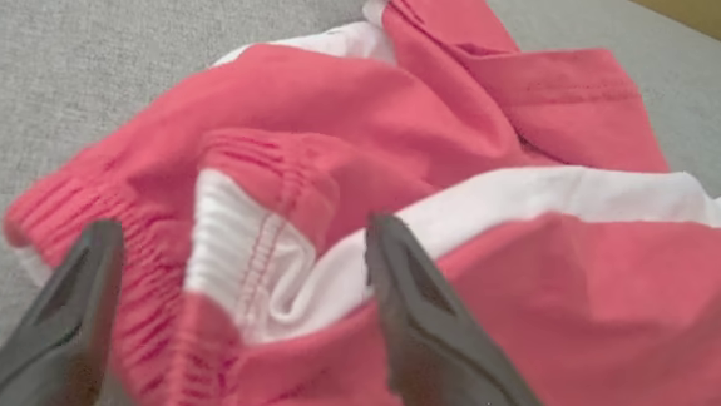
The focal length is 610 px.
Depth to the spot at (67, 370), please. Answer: Roughly 71 millimeters.
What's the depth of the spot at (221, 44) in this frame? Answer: Roughly 202 millimeters.
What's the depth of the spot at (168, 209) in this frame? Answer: Roughly 119 millimeters.
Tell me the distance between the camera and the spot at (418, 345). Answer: Roughly 82 millimeters.
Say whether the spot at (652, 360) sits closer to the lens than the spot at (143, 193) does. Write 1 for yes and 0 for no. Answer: 0
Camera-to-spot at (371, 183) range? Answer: Roughly 125 millimeters.
